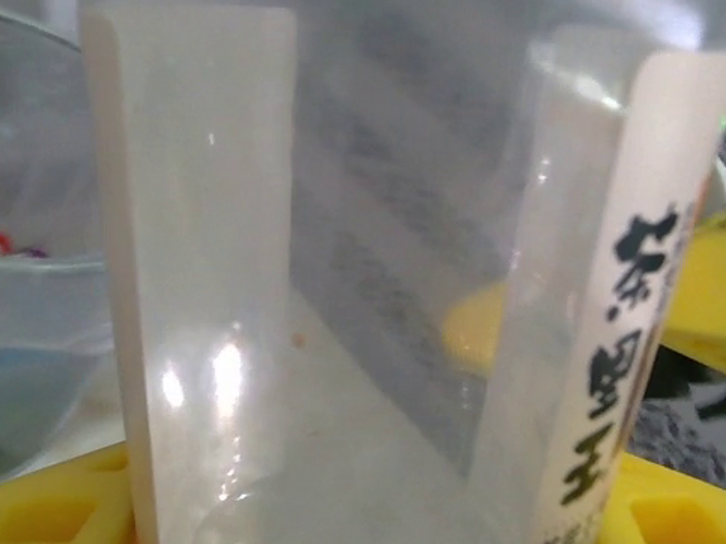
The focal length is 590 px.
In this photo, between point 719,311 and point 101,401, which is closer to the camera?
point 719,311

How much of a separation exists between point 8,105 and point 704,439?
737mm

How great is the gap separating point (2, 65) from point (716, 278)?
48.0 cm

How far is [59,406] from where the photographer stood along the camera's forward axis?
1.465 feet

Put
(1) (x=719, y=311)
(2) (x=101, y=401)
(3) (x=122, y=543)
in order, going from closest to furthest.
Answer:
1. (3) (x=122, y=543)
2. (1) (x=719, y=311)
3. (2) (x=101, y=401)

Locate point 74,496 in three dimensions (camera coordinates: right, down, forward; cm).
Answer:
(-3.5, 2.7, 7.1)

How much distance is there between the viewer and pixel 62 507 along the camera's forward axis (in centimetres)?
7.1

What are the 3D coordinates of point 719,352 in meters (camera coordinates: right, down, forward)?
(0.103, 0.023, 0.173)

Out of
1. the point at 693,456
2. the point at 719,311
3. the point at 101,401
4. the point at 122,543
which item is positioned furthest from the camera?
the point at 693,456

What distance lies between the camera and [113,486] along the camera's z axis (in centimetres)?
7.4

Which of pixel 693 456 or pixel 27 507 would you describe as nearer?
pixel 27 507

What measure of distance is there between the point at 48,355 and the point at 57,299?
0.09 m

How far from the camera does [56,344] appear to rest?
0.31 meters

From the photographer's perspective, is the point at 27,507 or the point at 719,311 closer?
the point at 27,507

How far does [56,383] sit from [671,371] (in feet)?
1.23

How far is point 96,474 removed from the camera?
0.08 meters

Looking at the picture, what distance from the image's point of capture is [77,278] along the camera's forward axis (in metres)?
0.29

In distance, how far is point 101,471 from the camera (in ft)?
0.25

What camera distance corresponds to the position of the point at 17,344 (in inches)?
11.41

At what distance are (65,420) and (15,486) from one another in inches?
19.48

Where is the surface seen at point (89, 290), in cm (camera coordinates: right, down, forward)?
(-14.0, 1.0, 29.9)

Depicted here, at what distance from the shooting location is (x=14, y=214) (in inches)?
19.68
